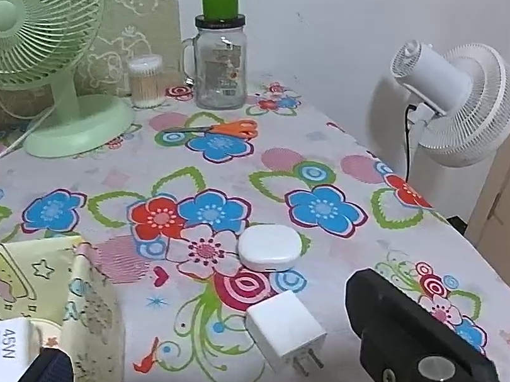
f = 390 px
the depth move for the white floor fan @ <457, 98> to reach the yellow patterned box @ <92, 306>, relative to the camera, is closer
With the white oval case @ <269, 246> as reference, camera depth of the white floor fan @ <457, 98>: farther.
Left/right direction to push the green desk fan @ <22, 22> to the cotton swab jar: right.
Camera depth of the white floor fan @ <457, 98> relative to the green desk fan @ <22, 22>: farther.
the depth move for the green desk fan @ <22, 22> to reach the cotton swab jar, relative to the camera, is farther
